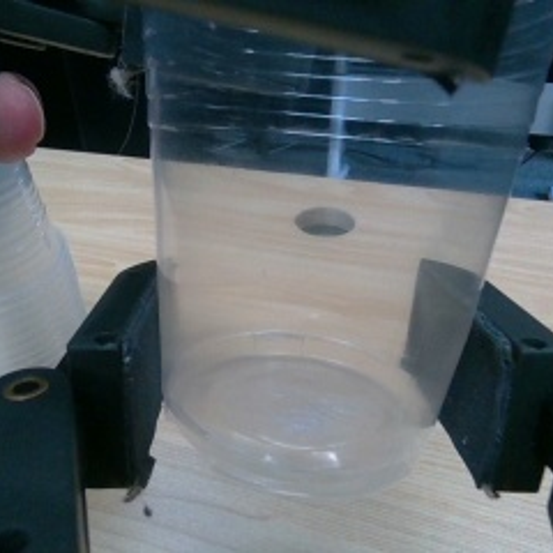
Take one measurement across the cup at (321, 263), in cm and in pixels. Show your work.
Real size ≈ 4.7 cm
Edge pixels: (158, 246), (481, 281)
Size in pixels = √((481 − 158)² + (281 − 246)²) = 325 px
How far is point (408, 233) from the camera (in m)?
0.06
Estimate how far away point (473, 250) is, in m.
0.07
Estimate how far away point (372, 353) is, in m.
0.07
